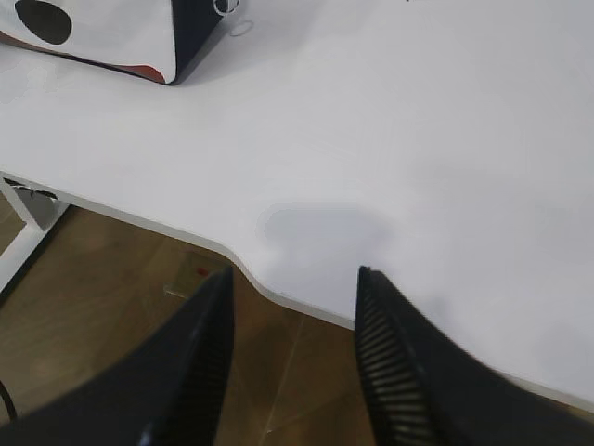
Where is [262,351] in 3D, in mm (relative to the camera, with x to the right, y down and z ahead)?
(-89, 349, 1097)

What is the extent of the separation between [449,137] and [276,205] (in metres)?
0.185

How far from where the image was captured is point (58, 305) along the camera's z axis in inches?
44.41

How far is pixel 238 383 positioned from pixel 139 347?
104.7 centimetres

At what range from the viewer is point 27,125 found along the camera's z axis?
0.396 meters

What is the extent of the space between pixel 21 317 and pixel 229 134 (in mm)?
972

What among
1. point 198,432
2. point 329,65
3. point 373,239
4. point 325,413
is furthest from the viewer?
point 325,413

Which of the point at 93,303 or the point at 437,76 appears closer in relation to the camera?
the point at 437,76

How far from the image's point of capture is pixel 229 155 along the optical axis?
39.7 centimetres

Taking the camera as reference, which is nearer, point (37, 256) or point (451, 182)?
point (451, 182)

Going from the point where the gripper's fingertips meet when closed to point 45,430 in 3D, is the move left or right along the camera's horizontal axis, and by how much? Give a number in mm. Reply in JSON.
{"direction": "left", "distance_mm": 31}

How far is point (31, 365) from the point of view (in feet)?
3.397

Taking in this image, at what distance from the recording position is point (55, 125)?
0.400 metres

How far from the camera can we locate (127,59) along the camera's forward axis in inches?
16.59

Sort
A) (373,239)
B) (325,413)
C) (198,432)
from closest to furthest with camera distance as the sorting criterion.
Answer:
(198,432) < (373,239) < (325,413)

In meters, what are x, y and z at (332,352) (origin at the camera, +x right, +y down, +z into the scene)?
(0.082, 0.356, 1.111)

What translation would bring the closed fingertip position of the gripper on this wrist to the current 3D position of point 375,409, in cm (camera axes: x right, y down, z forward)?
(1.8, 2.0, -1.8)

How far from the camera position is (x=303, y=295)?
0.327 meters

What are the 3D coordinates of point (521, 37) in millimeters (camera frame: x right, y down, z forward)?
(261, -198, 541)

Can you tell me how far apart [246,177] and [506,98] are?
288mm

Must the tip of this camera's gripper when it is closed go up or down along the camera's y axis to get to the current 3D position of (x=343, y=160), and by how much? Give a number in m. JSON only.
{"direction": "up", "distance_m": 0.066}

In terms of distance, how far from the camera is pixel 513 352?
31.5 centimetres

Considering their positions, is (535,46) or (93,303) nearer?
(535,46)

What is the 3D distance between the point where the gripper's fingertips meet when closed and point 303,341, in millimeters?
1046

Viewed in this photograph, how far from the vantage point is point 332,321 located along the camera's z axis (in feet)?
1.083

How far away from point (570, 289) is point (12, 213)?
1.386 meters

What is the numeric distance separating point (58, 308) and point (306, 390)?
0.634m
